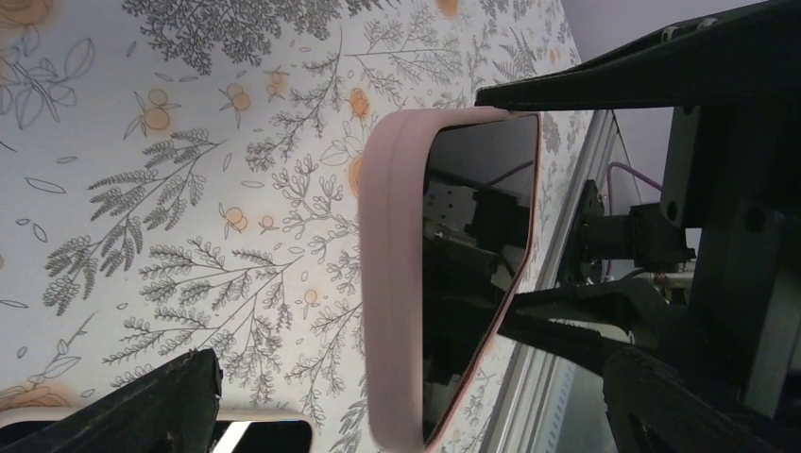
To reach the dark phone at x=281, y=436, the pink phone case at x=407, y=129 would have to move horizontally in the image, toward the left.
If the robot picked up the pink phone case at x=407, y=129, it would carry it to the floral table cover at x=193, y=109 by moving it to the left in the frame.
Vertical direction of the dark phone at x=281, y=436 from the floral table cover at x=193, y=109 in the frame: down
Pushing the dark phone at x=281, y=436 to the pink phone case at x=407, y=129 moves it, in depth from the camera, closer
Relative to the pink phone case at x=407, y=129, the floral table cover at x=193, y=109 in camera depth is farther.
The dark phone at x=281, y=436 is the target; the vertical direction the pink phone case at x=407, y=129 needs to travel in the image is down.
